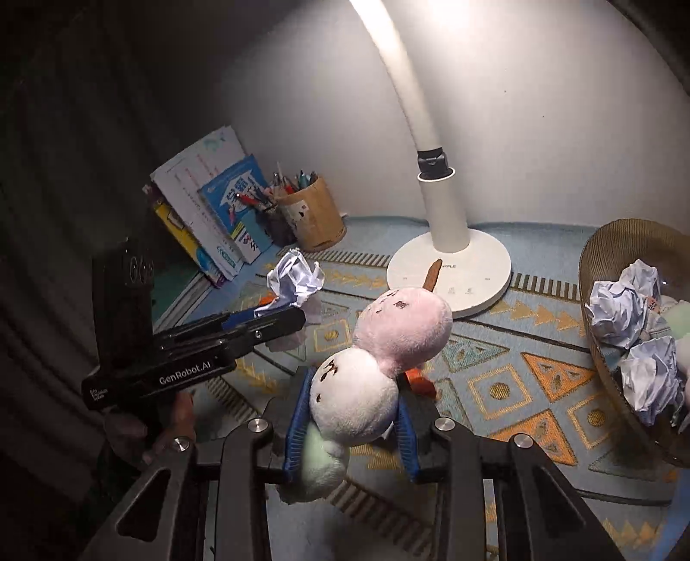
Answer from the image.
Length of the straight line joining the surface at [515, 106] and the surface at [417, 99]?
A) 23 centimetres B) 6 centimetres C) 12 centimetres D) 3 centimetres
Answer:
C
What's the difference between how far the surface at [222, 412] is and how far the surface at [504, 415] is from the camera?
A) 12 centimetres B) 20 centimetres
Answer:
A
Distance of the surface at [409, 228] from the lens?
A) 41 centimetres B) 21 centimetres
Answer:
A
